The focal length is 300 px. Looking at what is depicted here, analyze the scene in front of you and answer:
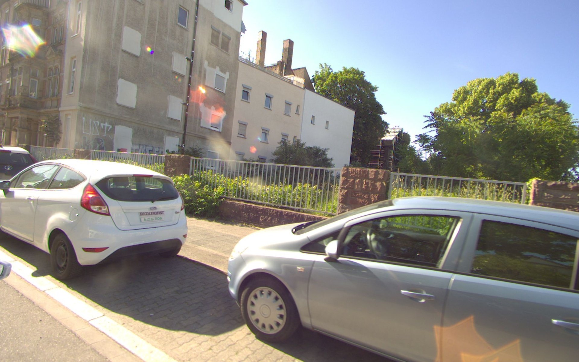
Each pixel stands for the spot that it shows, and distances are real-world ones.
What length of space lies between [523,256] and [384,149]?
56.2m

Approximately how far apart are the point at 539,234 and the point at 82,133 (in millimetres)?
23348

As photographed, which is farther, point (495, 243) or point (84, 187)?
point (84, 187)

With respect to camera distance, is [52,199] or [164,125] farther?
[164,125]

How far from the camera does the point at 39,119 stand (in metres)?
22.7

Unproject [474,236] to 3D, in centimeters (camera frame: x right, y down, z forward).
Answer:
(132, 33, 213)

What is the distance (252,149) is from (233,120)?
3.73 m

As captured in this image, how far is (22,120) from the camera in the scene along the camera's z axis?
72.6 feet

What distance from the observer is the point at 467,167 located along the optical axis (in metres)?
15.9

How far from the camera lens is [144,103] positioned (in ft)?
73.9

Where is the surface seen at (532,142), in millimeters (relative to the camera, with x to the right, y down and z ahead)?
(10296, -1907, 12675)

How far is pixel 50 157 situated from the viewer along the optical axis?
49.5 ft

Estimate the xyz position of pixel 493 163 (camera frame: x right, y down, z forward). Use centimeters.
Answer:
(1253, -156, 1837)

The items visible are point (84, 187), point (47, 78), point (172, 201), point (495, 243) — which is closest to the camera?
point (495, 243)

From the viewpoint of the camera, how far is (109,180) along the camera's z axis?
3824mm

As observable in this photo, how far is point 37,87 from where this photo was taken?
22898mm

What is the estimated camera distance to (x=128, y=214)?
12.5 feet

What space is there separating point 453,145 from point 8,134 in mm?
32659

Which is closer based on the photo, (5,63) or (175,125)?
(175,125)

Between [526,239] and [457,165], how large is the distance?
16099mm

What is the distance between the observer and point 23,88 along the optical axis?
870 inches

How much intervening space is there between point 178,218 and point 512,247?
401 cm

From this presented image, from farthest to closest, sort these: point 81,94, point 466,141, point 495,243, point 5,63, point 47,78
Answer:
point 5,63 > point 47,78 > point 81,94 > point 466,141 > point 495,243
